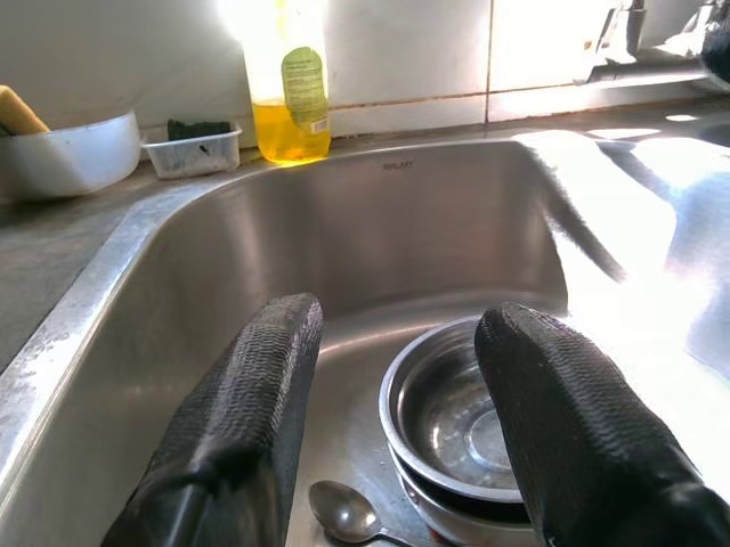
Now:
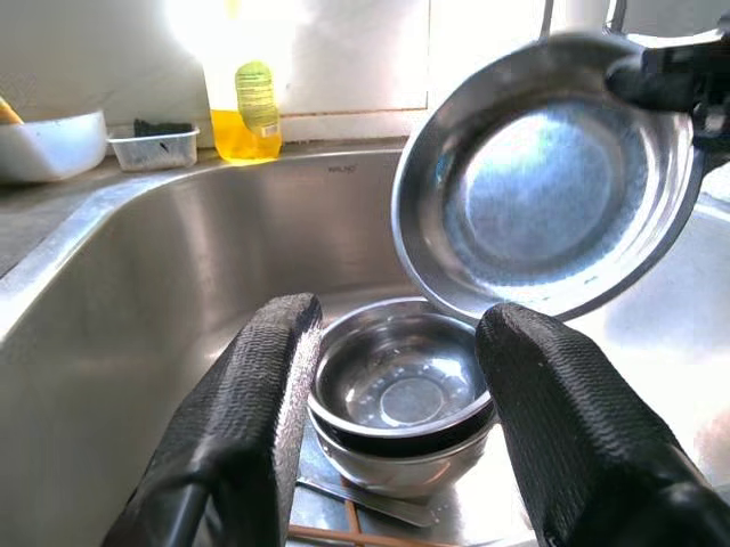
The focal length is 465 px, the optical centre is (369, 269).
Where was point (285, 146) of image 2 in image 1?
[332, 142]
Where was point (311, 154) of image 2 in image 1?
[364, 150]
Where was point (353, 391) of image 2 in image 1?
[437, 425]
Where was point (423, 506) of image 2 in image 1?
out of view
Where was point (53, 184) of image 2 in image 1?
[84, 198]
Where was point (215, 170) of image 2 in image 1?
[260, 173]
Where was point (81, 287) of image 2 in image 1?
[129, 328]
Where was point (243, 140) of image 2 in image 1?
[289, 138]
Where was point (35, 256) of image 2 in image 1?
[75, 293]
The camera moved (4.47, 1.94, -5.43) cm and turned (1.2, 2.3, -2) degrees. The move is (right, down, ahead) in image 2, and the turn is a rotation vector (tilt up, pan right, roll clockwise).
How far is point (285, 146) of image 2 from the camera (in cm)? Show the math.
In image 1: (332, 142)
Lens distortion: small
Corrected for the turn = (332, 142) rotated by (-1.2, -2.3, 2) degrees = (318, 150)
Shift in x = 318 - 285 = 33 px
Pixels from centre = 318 - 369 = -51 px
Depth = (focal length * move right - pixels from centre * move ahead) / shift = (465 * 4.47 - (-51) * (-5.43)) / 33 = (2078.55 - 276.93) / 33 = 1801.62 / 33 = 54.6 cm
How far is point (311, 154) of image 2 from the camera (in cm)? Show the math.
In image 1: (364, 150)
Lens distortion: small
Corrected for the turn = (364, 150) rotated by (-1.2, -2.3, 2) degrees = (349, 160)
Shift in x = 349 - 311 = 38 px
Pixels from centre = 349 - 369 = -20 px
Depth = (focal length * move right - pixels from centre * move ahead) / shift = (465 * 4.47 - (-20) * (-5.43)) / 38 = (2078.55 - 108.6) / 38 = 1969.95 / 38 = 51.8 cm
